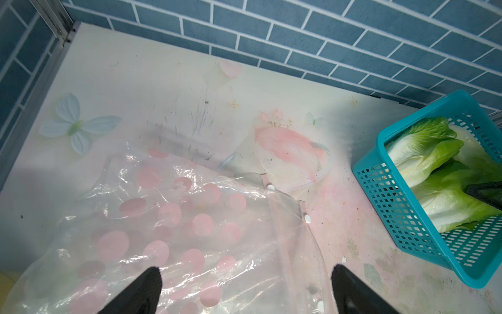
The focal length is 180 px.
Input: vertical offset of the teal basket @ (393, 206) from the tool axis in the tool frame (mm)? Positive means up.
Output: -123
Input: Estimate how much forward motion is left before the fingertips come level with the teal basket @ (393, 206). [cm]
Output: 20.3
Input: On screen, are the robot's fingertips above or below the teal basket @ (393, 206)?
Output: below
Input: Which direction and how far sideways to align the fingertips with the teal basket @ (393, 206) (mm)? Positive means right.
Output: 281
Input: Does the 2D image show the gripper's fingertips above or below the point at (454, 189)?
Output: below
